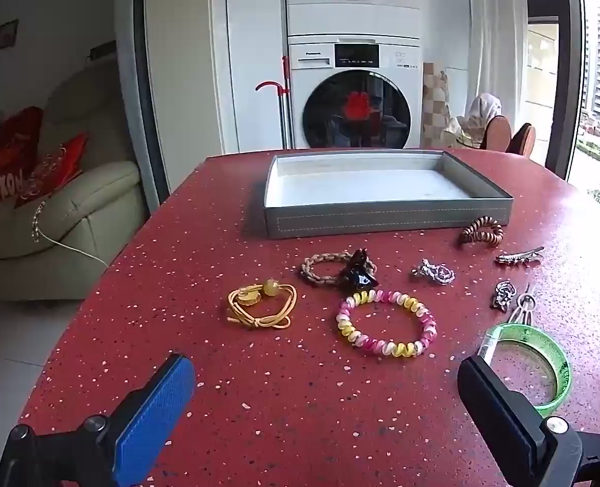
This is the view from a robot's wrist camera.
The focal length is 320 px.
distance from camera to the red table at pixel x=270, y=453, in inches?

5.6 inches.

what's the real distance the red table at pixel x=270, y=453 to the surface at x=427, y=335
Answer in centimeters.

12.8 centimeters.

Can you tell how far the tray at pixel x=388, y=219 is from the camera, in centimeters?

32.3 centimeters.

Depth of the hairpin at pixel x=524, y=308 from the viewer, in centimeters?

20.7 centimeters.

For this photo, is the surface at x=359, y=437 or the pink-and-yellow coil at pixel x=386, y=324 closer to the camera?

The surface at x=359, y=437.

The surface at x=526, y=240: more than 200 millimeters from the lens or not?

Yes.

